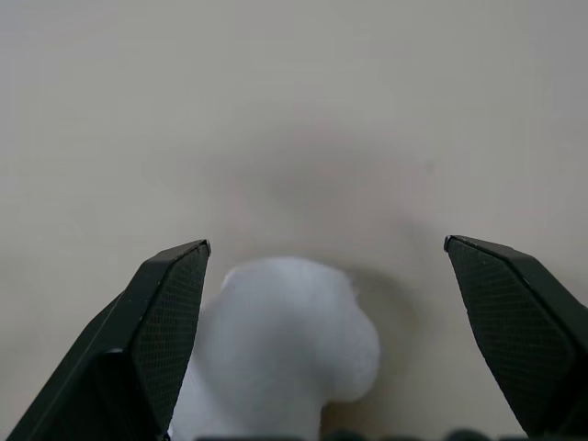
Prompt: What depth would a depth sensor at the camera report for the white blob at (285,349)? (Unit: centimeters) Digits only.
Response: 9.8

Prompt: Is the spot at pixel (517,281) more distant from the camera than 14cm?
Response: no

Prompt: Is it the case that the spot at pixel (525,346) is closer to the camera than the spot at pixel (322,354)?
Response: yes

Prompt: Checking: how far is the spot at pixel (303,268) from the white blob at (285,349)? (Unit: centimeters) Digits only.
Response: 3.2

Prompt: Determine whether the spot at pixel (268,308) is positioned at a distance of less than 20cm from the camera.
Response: yes

